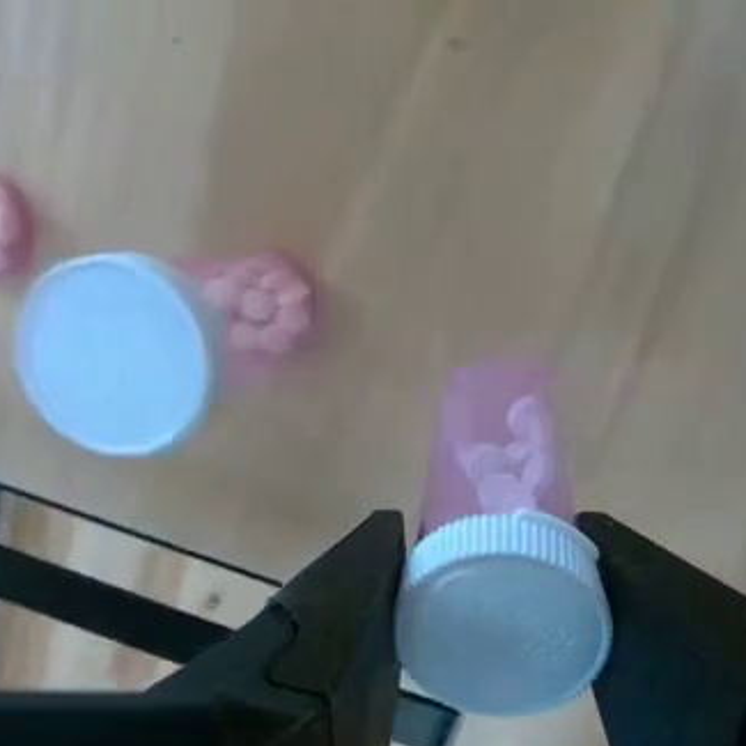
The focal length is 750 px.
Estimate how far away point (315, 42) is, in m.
0.14
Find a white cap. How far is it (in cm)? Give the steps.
Position in the image: (503, 630)
Endpoints: (503, 515), (503, 715)
Apparent size = 715 − 515 = 200 px
True size ≈ 2.5 cm
Distance from the camera = focal length × true size ÷ apparent size = 750 × 2.5 ÷ 200 = 9.4 cm
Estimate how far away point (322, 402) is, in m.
0.16
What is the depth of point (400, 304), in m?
0.15
